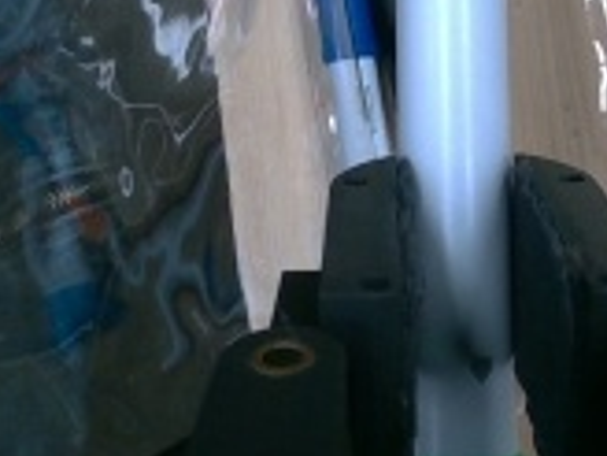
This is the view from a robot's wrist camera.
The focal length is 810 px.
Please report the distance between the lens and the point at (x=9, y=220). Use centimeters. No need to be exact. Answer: 30
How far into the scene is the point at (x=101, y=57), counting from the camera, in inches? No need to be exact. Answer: 12
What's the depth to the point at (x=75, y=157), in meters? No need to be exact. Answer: 0.30
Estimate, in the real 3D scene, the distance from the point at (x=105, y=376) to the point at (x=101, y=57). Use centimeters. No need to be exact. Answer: 11
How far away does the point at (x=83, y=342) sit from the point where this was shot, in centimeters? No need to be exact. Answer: 30
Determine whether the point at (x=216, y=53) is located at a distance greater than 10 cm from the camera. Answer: Yes.
